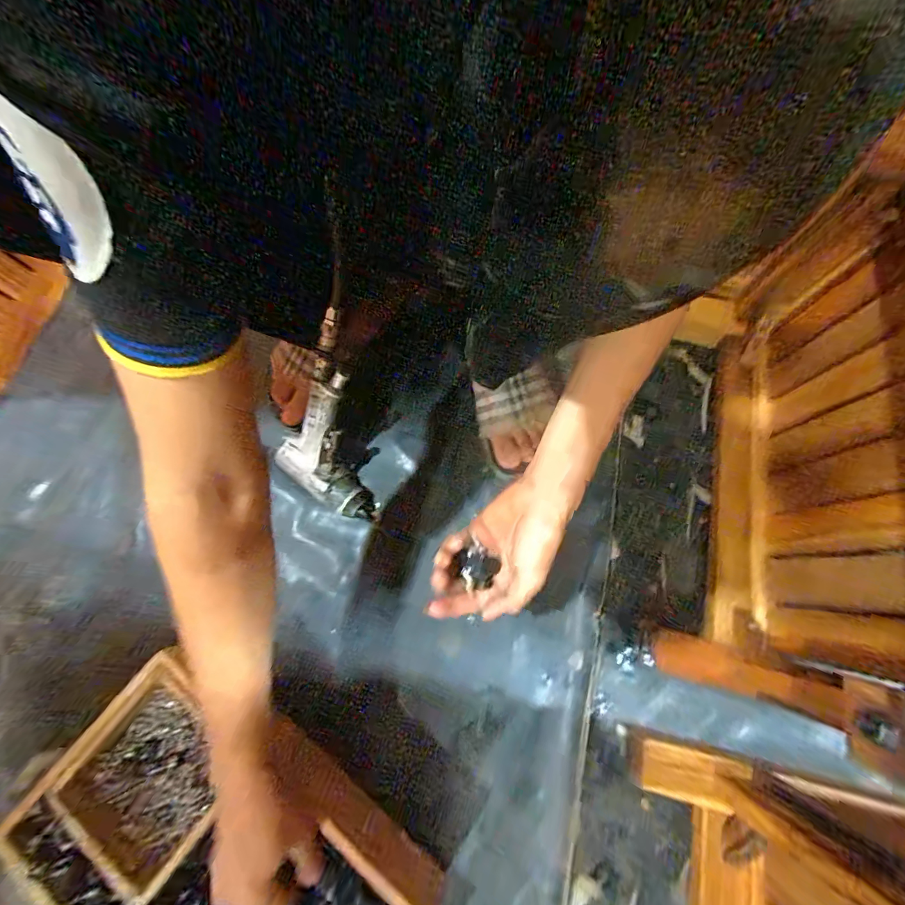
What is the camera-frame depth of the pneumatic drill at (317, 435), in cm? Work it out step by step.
Edge pixels: (331, 307), (342, 516)
True span across the line of sight ~ 25.9 cm
Span in the image = sqrt((342 - 331)**2 + (516 - 307)**2) = 209 px
Focal length ~ 390 px
Depth = focal length * true span / span in the image = 390 * 25.9 / 209 = 48.3 cm
